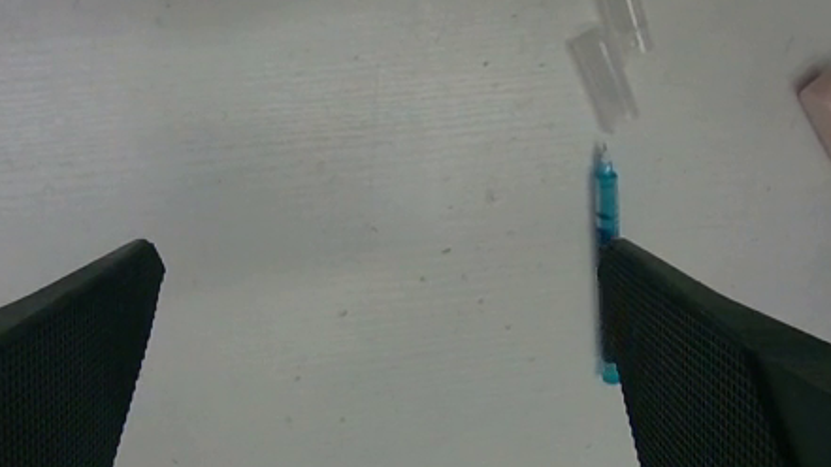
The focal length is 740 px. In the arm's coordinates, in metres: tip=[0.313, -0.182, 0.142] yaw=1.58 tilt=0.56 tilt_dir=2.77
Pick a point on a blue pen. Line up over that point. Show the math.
Blue pen: at (607, 202)
Going straight down, the gripper lands at: (300, 115)
Error right in the picture ~ 0.128 m
Error up in the picture ~ -0.044 m
Picture right, in the arm's axes = (cos(yaw), sin(yaw)) = (cos(1.58), sin(1.58)) = (-0.009, 1.000)
Picture up, in the arm's axes = (-sin(yaw), cos(yaw)) = (-1.000, -0.009)
Move = error right * picture right + error up * picture up = 0.128 * (-0.009, 1.000) + (-0.044) * (-1.000, -0.009) = (0.043, 0.128) m
Target = tip + move = (0.313, -0.182) + (0.043, 0.128) = (0.356, -0.054) m
Distance to move = sqrt(0.043**2 + 0.128**2) = 0.135 m
Already lined up (within 0.02 m)? 0.135 >= 0.02, so no
